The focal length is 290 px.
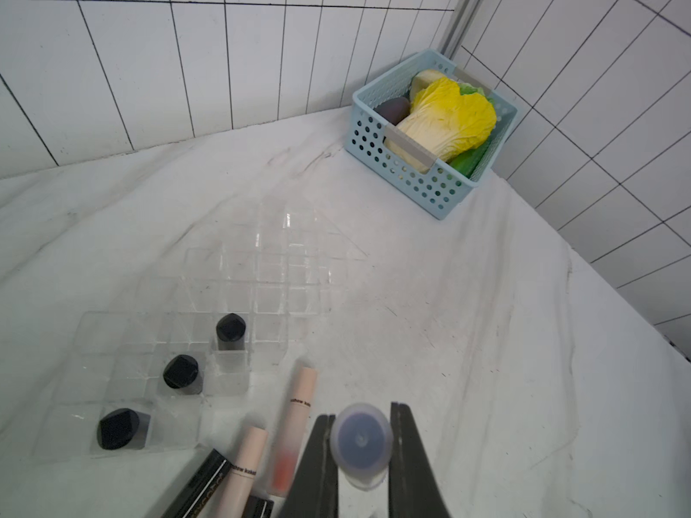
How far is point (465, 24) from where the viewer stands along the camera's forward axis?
1.836 ft

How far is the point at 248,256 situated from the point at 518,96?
0.57 m

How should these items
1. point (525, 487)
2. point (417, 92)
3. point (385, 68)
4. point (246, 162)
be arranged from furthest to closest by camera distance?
point (385, 68) > point (417, 92) > point (246, 162) > point (525, 487)

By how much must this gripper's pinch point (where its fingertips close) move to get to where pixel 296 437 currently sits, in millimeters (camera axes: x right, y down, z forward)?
(-40, 87, 145)

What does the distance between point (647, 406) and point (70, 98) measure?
0.77 m

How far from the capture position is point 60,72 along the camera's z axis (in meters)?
0.28

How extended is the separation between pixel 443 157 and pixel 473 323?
0.785 ft

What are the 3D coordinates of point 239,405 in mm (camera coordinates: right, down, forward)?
(-91, 118, 249)

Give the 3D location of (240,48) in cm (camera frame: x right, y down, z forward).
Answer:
(-13.1, -24.7, 36.5)

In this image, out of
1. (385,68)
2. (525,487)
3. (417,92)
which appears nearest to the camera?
(525,487)

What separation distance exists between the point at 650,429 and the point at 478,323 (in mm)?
255

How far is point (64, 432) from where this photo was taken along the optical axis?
0.687ft

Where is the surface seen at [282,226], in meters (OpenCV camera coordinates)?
(-0.075, -0.037, 0.351)

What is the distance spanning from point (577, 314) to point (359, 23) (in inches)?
20.53

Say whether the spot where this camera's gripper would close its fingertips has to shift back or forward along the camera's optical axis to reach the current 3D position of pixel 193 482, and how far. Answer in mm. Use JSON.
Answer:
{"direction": "forward", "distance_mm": 109}

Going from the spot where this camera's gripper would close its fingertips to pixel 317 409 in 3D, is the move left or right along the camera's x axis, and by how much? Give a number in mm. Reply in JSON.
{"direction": "left", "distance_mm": 26}

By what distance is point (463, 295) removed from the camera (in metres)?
0.38

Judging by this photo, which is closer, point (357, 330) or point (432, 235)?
point (357, 330)

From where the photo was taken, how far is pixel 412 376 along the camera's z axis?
309 millimetres

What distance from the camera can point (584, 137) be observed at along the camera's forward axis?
1.659 ft

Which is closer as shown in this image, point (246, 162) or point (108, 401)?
point (108, 401)

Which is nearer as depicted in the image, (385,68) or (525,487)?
(525,487)

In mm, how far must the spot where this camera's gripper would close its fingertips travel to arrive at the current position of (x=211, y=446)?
194

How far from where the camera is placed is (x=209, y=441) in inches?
9.09

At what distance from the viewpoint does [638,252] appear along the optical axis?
51.2 cm

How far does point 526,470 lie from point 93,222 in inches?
19.51

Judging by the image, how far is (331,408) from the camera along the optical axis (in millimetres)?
270
